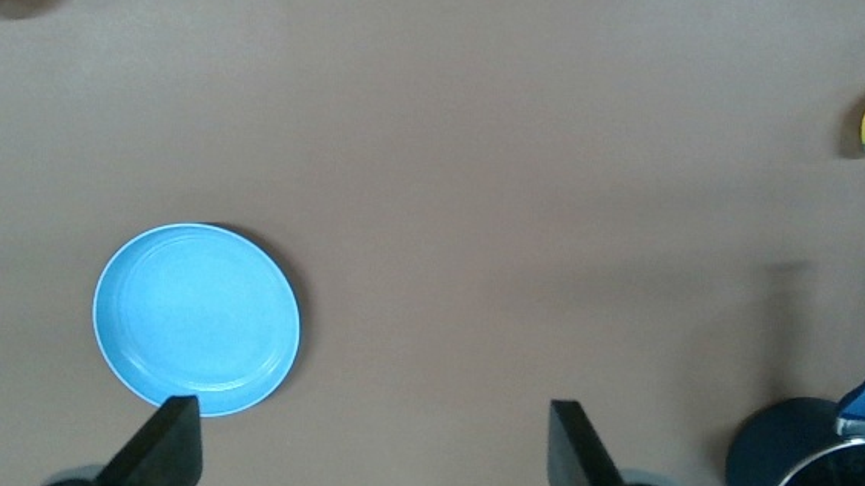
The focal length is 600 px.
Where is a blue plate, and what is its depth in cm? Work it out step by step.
Pixel: (195, 315)
Edges: (95, 294), (298, 342)
Size in the image = sqrt((298 - 95)^2 + (342 - 294)^2) = 209 px
True size ≈ 20.0 cm
Distance from the camera = focal length * true size / size in the image = 600 * 20.0 / 209 = 57.4 cm
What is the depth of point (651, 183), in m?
0.56
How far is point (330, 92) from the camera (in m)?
0.55
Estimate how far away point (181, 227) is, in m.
0.56
